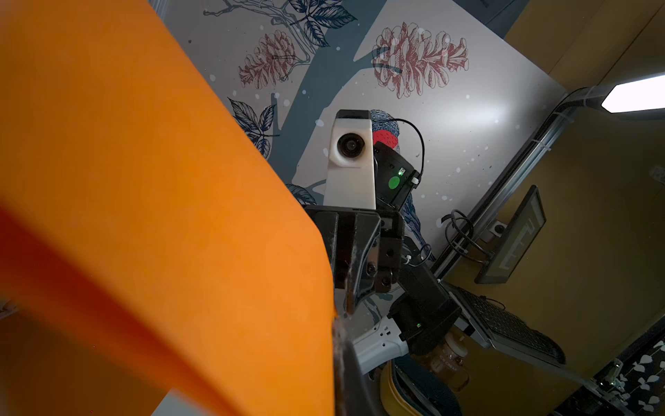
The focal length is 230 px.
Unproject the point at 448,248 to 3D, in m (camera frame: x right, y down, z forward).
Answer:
(0.352, 0.128, 0.702)

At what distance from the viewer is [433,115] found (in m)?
0.628

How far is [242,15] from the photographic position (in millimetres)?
605

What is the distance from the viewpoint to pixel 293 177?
0.699m

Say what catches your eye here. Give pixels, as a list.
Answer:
- paper (161,216)

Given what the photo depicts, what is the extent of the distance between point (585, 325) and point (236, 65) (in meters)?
1.342

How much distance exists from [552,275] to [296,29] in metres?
1.035

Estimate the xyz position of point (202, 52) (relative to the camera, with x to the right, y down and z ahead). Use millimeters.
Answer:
(-349, -385, 634)

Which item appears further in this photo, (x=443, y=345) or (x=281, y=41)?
(x=443, y=345)

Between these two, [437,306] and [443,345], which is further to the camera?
[443,345]

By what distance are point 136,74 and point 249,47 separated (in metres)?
0.698

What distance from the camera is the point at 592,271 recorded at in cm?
73.9

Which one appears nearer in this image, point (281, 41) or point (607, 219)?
point (281, 41)

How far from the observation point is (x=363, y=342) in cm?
47.0

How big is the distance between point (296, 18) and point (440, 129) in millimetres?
463

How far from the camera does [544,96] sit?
0.592m

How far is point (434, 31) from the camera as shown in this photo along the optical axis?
22.87 inches

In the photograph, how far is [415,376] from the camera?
746 millimetres
